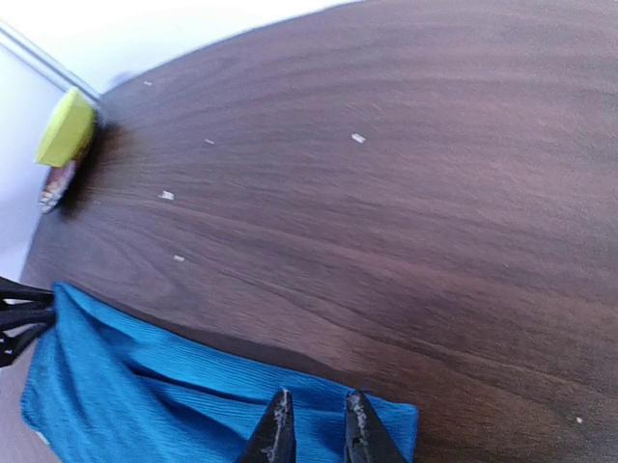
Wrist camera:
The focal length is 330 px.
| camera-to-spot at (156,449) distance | 12.5 cm. |
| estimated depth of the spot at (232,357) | 14.1 cm. |
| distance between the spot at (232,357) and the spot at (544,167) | 16.1 cm. |
